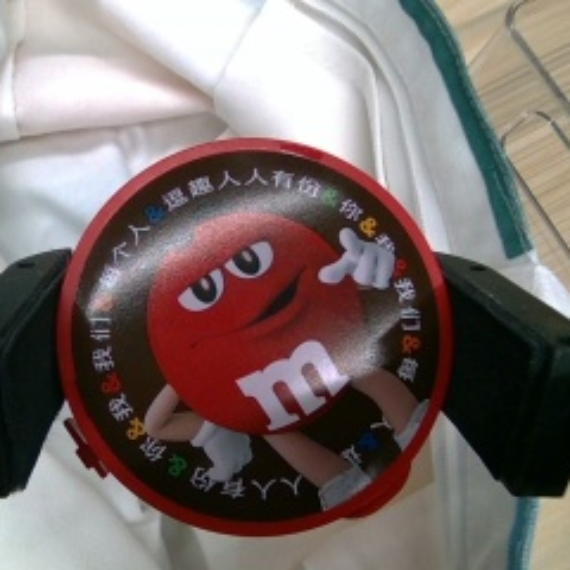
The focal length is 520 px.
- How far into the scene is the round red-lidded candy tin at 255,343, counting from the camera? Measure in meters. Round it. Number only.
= 0.07
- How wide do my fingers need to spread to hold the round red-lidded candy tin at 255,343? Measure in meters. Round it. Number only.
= 0.06
